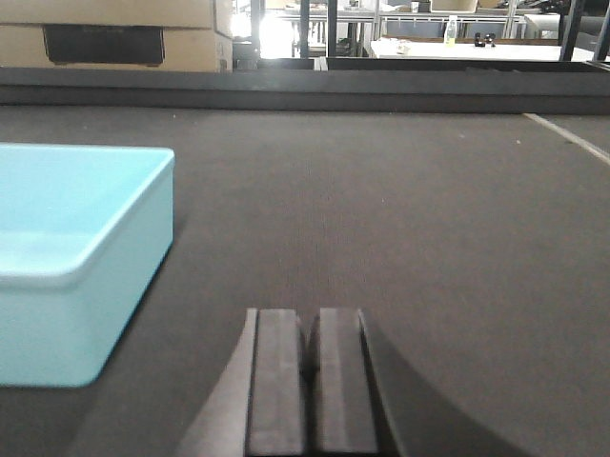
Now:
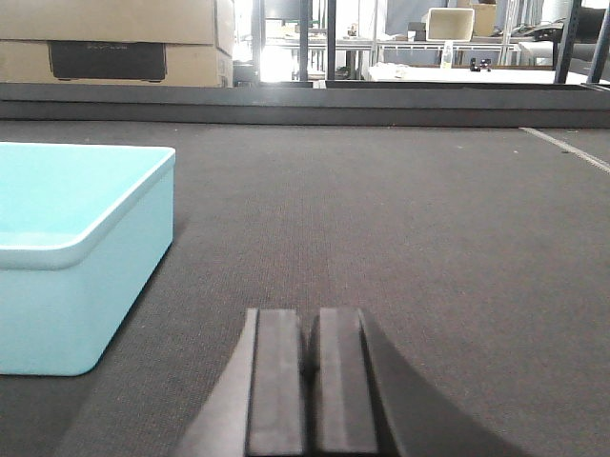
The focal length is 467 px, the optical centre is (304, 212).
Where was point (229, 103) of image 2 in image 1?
[228, 88]
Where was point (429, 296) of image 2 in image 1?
[428, 301]
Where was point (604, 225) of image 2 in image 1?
[605, 223]
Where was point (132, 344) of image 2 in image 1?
[134, 353]
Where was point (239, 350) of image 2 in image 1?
on the gripper
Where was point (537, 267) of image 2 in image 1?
[536, 269]
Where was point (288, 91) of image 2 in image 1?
[288, 75]
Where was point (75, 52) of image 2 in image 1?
[71, 36]
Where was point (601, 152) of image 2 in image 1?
[605, 142]
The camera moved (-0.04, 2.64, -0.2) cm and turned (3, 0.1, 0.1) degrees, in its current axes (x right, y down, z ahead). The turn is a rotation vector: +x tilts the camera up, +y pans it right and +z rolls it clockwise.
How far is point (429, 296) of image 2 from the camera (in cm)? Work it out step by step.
Same point in image 1: (428, 301)
Lens distortion: small
Without the rotation = (428, 301) rotated by (-3, -0.1, -0.1) degrees = (429, 326)
Disparity in y = 326 - 296 = 30 px
Pixels from centre = 326 - 212 = 114 px
Depth = (focal length * move down - pixels from centre * move ahead) / disparity = (467 * 2.64 - 114 * (-0.2)) / 30 = (1232.88 - (-22.8)) / 30 = 1255.68 / 30 = 41.9 cm
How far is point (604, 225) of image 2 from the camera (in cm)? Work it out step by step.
Same point in image 1: (605, 223)
Lens distortion: small
Without the rotation = (605, 223) rotated by (-3, -0.1, -0.1) degrees = (605, 247)
Disparity in y = 247 - 225 = 22 px
Pixels from centre = 247 - 212 = 35 px
Depth = (focal length * move down - pixels from centre * move ahead) / disparity = (467 * 2.64 - 35 * (-0.2)) / 22 = (1232.88 - (-7)) / 22 = 1239.88 / 22 = 56.4 cm
